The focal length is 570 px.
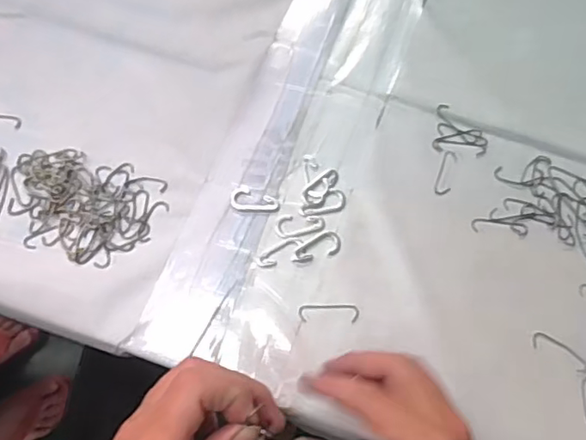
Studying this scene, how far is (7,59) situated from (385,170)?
32.8 cm

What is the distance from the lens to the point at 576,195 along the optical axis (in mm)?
446

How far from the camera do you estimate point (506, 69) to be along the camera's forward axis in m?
0.484

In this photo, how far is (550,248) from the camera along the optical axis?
43.0cm

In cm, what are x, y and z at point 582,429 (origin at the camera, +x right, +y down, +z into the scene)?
(19.6, 14.1, 38.5)

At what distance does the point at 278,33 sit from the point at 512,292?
28.4 cm

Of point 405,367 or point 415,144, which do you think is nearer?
point 405,367

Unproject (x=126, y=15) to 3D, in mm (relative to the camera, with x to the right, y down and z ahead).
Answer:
(-145, -178, 498)

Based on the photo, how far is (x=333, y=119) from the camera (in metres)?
0.465

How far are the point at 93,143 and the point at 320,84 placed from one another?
0.623 feet

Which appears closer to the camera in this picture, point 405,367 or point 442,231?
point 405,367

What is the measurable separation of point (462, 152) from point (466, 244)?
7.8 centimetres

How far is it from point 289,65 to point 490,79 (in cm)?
17.0

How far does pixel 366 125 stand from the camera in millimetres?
464

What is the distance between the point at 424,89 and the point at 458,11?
90 mm

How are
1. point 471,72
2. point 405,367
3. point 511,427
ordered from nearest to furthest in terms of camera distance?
point 405,367, point 511,427, point 471,72

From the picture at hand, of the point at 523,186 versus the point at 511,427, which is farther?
the point at 523,186

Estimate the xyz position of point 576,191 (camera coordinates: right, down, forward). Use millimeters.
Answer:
(223, -23, 448)

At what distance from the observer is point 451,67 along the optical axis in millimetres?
483

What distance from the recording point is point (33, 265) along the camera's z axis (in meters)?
0.415

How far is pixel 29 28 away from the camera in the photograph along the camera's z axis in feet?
1.608

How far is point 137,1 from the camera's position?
1.652ft

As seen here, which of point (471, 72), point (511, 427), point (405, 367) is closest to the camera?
point (405, 367)
